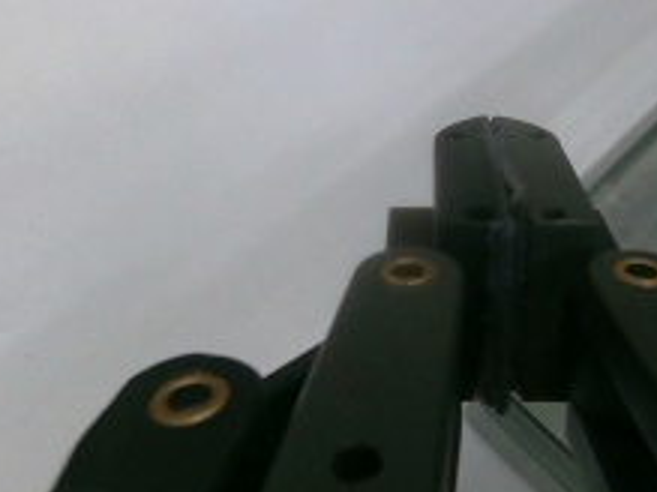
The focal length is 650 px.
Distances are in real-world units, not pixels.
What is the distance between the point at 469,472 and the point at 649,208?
10.5 cm

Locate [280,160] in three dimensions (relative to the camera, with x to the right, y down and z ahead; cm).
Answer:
(-1.3, -2.5, 19.6)

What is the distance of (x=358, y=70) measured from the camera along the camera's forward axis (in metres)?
0.211

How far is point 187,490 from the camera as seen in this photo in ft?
0.187

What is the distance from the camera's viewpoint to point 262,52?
21.4cm

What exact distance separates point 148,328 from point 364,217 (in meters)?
0.063

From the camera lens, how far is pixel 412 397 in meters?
0.061

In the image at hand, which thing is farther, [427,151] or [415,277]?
[427,151]

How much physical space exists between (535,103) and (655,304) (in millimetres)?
148

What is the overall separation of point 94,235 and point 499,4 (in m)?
0.152

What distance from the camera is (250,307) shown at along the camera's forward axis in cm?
17.6

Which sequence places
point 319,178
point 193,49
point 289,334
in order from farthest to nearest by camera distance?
point 193,49, point 319,178, point 289,334

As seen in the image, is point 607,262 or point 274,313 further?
point 274,313

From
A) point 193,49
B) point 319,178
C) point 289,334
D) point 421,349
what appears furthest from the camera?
point 193,49

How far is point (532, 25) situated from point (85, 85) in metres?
0.146

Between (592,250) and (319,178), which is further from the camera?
(319,178)

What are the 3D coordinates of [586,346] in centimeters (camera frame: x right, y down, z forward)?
(3.3, 1.3, 7.9)

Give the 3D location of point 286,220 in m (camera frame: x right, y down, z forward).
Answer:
(-0.011, -0.007, 0.187)

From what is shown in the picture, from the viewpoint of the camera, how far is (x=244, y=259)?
0.182 m

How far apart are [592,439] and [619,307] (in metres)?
0.019

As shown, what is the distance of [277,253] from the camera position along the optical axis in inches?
7.19

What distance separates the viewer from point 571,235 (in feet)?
0.270

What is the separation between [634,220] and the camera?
0.193 metres
